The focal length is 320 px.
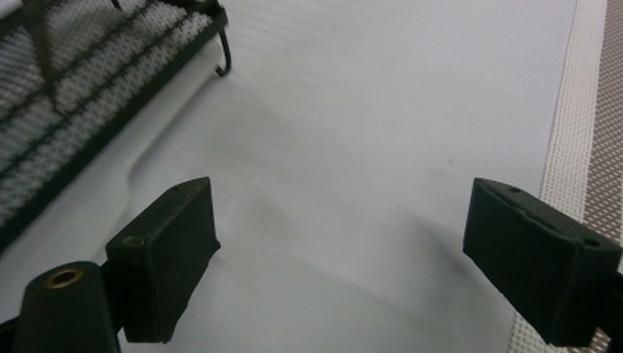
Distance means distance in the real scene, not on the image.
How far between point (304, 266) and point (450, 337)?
0.164ft

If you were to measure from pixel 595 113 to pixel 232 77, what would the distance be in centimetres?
16.5

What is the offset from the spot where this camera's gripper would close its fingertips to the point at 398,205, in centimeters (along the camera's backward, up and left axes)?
(-0.7, -0.2, -2.4)

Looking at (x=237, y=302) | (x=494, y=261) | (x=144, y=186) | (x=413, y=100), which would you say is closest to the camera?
(x=494, y=261)

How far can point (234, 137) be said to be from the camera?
5.35 inches

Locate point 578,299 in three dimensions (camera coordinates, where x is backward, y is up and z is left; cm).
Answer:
(-6.2, -2.4, -5.3)

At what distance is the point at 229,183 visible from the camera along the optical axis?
0.410 ft

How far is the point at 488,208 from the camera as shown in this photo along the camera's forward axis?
3.26 inches

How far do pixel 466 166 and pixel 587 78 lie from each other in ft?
0.277

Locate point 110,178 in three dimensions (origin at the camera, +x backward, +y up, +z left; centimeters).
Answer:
(-11.3, -0.1, 7.1)

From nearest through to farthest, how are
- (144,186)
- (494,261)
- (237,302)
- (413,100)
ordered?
1. (494,261)
2. (237,302)
3. (144,186)
4. (413,100)

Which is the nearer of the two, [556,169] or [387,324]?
[387,324]

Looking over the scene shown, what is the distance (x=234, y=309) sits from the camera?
0.102m

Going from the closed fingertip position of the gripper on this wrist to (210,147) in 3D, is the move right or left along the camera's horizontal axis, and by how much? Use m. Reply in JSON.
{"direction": "left", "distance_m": 0.051}

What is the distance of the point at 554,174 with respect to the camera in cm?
12.5

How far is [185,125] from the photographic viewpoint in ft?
0.457

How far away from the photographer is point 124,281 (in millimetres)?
63

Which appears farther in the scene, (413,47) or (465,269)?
(413,47)

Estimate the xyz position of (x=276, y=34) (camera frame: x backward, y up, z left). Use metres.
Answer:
(-0.169, 0.076, 0.018)

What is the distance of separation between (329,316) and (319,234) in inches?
1.08

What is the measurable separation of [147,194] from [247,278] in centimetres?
5.2

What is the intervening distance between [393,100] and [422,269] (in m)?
0.076

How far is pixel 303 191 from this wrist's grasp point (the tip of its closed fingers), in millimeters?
16

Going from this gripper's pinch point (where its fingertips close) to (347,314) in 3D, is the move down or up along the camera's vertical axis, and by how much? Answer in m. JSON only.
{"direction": "down", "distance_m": 0.035}

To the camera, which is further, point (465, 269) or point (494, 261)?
point (465, 269)

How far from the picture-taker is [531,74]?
0.152 m

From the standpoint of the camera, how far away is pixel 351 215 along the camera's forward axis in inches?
4.62
